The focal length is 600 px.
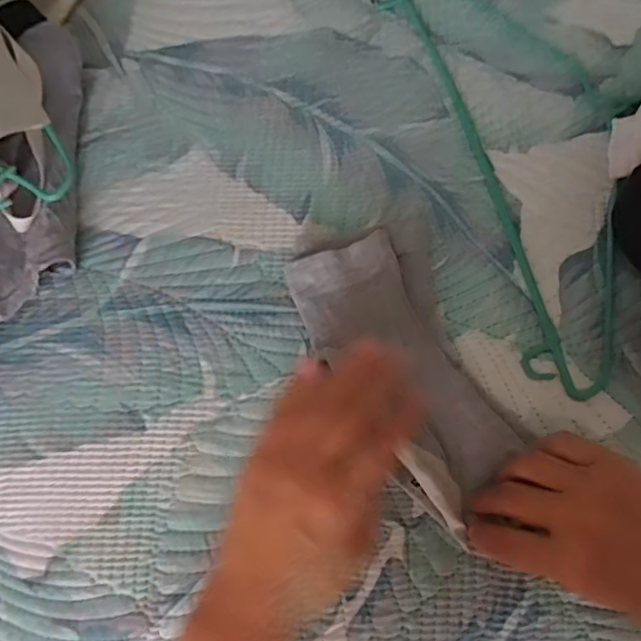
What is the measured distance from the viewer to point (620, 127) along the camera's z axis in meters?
0.404

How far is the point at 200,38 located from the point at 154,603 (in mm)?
439

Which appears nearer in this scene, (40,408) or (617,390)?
(617,390)

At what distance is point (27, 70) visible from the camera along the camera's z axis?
1.576 ft

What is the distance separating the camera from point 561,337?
0.379 m

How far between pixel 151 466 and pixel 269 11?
383 mm

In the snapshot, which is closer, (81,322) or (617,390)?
(617,390)

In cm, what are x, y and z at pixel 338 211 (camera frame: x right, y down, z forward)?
(1.6, -7.6, 44.7)

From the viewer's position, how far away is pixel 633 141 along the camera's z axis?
1.304 ft

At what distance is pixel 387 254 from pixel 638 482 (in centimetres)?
21.2

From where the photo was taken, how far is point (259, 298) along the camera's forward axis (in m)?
0.427

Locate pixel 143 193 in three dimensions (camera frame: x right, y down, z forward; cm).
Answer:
(-12.7, -9.0, 47.8)

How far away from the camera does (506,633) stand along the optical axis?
0.314 m

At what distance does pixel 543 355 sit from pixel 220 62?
34.8 cm

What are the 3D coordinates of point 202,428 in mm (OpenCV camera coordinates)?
(-75, 71, 393)

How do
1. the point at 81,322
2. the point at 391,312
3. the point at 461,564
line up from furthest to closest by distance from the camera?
the point at 81,322 > the point at 391,312 > the point at 461,564

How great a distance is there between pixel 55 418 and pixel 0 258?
0.129 m

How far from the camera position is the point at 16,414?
420 mm

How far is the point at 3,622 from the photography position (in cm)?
37.2

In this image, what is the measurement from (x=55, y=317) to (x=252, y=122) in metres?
0.203

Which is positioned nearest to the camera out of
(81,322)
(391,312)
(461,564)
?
(461,564)

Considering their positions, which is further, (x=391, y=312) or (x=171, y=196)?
(x=171, y=196)

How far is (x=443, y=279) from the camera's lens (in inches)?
16.09
